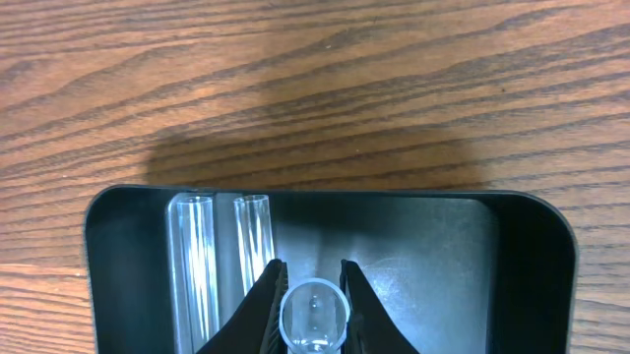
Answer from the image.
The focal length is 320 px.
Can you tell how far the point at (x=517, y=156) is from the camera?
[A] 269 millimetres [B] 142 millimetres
B

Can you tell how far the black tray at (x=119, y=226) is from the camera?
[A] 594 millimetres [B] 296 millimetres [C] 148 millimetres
C

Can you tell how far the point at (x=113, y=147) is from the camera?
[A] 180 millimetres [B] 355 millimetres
A

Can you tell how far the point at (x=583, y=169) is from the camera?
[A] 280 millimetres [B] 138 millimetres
B

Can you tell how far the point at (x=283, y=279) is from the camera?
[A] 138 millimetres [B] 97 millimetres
B

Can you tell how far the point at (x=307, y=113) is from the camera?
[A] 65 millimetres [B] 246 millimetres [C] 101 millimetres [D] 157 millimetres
D

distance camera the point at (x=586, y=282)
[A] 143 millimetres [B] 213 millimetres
A

